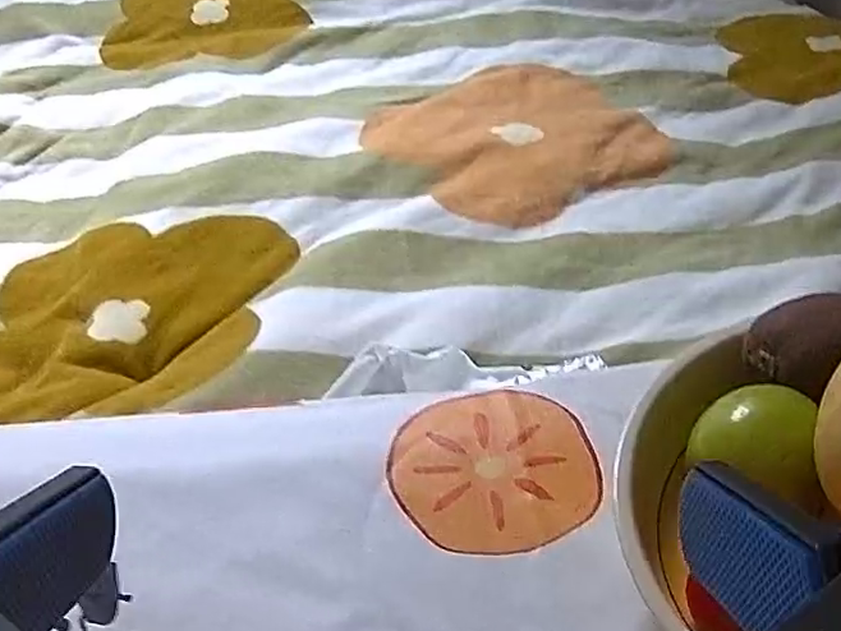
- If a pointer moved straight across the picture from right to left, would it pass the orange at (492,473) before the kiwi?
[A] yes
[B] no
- B
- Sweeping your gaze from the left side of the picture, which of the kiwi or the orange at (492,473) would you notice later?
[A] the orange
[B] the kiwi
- B
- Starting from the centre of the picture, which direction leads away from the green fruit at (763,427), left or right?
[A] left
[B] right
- A
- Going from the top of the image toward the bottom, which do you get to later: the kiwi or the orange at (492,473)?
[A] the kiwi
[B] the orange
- B
